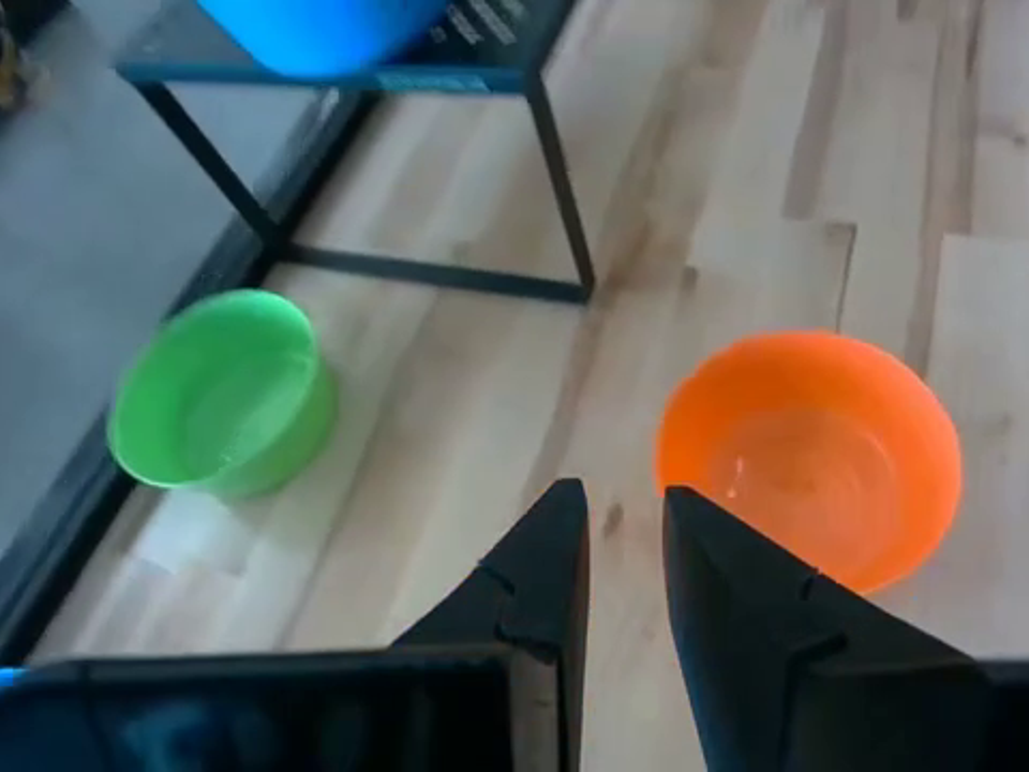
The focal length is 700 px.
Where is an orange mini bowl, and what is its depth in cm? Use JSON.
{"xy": [807, 436], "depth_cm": 32.9}
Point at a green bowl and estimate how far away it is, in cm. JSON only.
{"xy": [226, 406], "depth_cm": 40.9}
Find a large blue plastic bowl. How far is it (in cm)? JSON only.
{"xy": [316, 39], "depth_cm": 26.3}
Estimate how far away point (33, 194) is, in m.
2.112
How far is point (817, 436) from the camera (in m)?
0.328
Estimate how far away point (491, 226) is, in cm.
44.3
